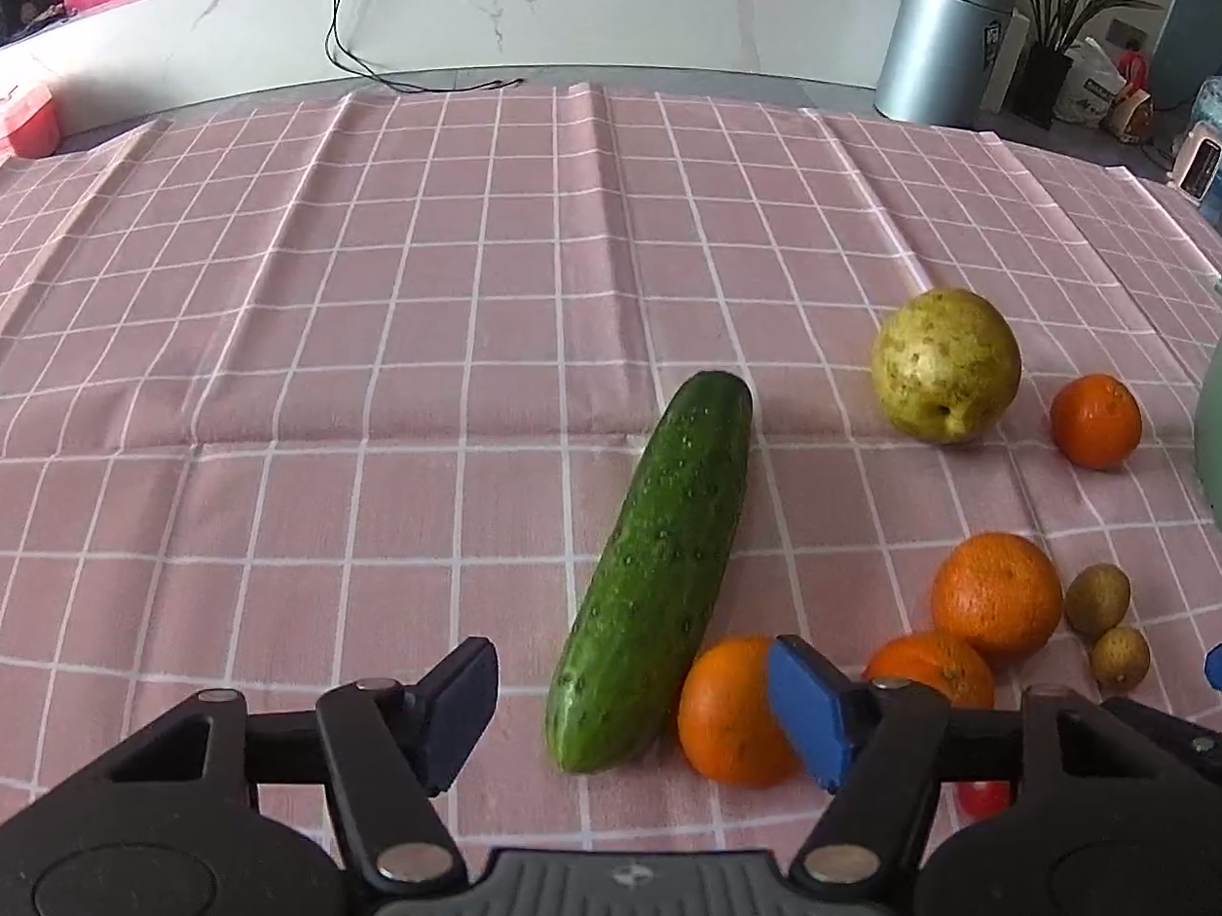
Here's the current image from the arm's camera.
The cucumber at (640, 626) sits 201 millimetres from the camera.
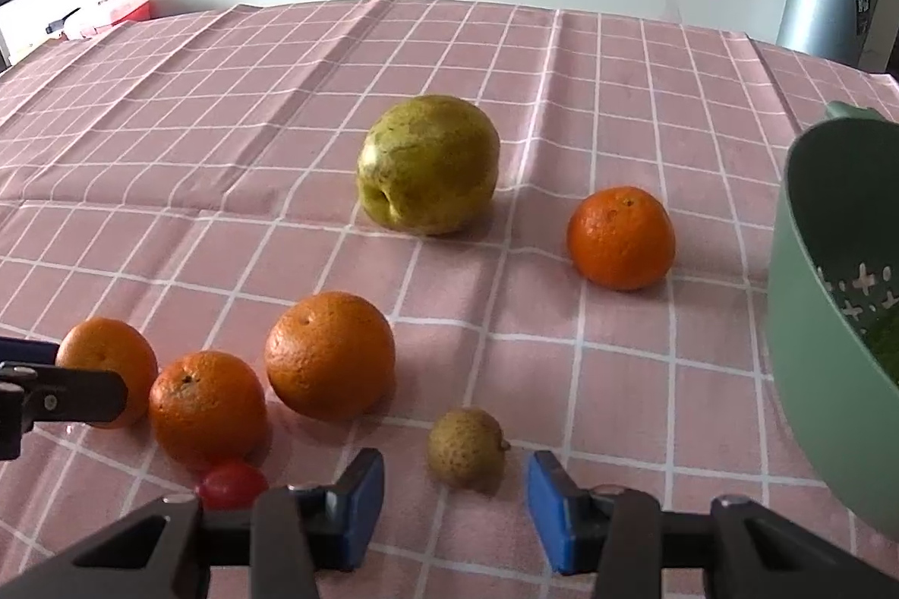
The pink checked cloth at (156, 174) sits 314 millimetres from the camera.
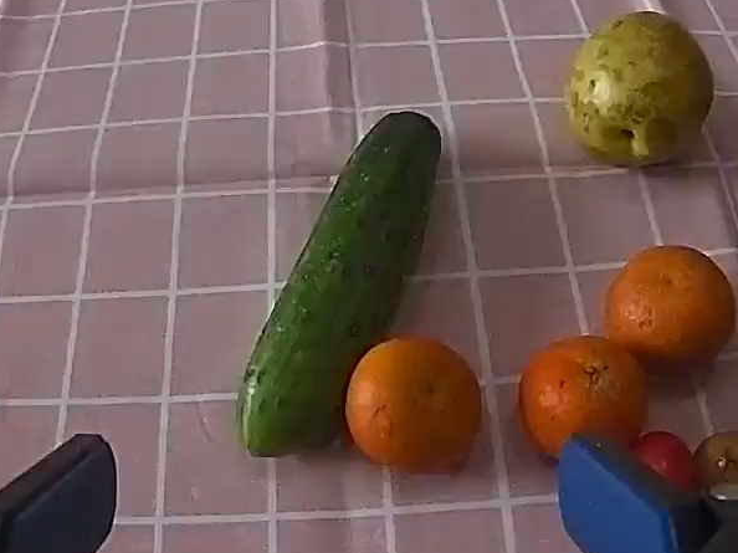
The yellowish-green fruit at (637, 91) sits 346 millimetres from the camera.
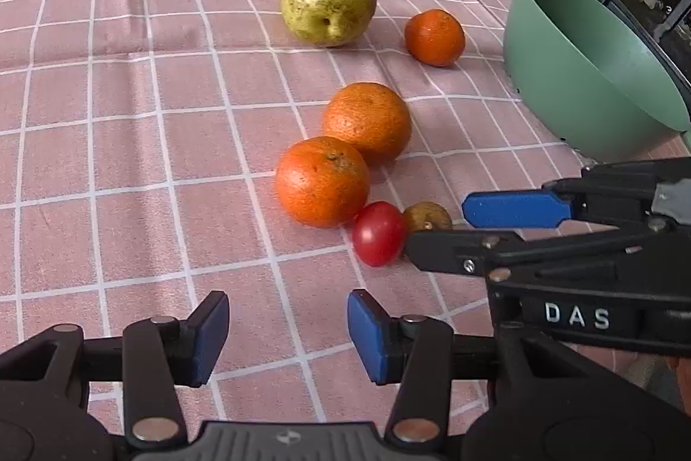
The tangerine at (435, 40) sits 298 millimetres from the camera.
